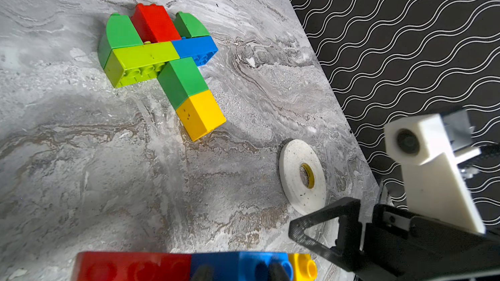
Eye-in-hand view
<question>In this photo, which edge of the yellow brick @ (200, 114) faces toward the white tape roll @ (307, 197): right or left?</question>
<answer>right</answer>
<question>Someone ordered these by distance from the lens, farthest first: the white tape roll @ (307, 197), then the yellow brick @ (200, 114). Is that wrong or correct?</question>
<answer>correct</answer>
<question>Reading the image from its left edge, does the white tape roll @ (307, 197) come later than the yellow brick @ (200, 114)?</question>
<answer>yes</answer>
